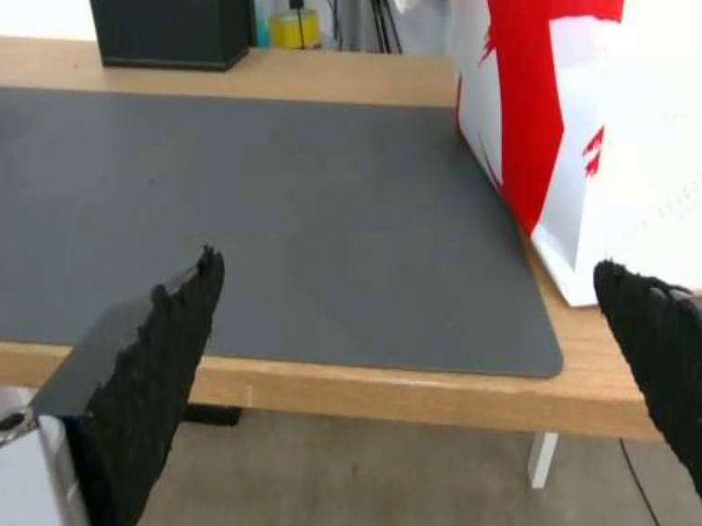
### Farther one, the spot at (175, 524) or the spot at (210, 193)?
The spot at (175, 524)

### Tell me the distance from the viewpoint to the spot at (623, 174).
26.9cm

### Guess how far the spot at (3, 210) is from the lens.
40.4cm

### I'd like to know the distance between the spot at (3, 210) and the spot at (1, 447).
42.3cm

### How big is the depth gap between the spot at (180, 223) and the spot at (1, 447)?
32.2cm

